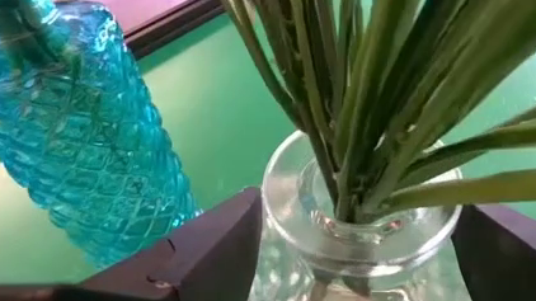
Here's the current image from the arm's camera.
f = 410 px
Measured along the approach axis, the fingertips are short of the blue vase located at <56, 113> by 2 cm.
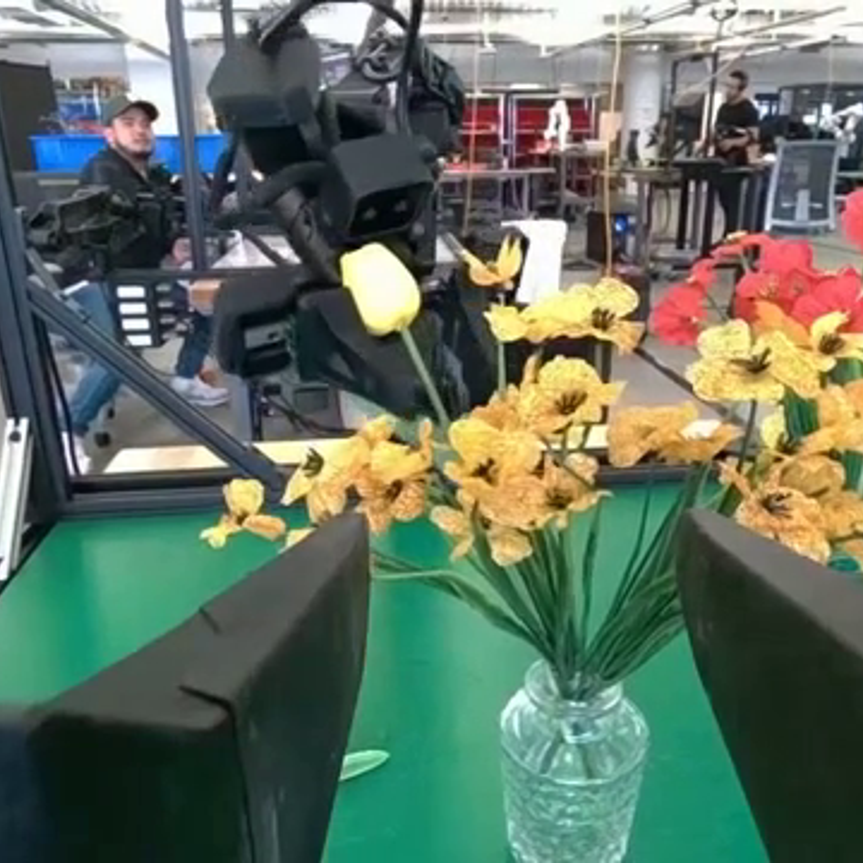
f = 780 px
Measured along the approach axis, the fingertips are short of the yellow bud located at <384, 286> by 30 cm.
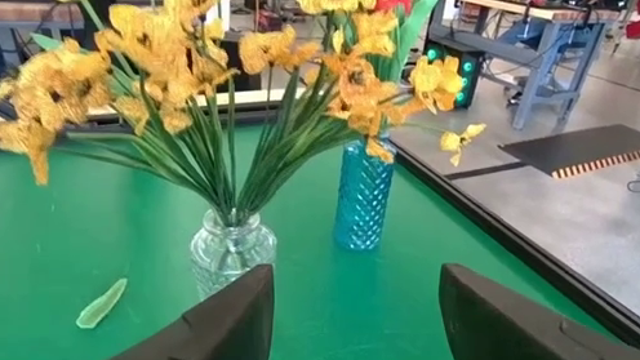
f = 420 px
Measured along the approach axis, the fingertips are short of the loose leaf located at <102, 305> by 24 cm.
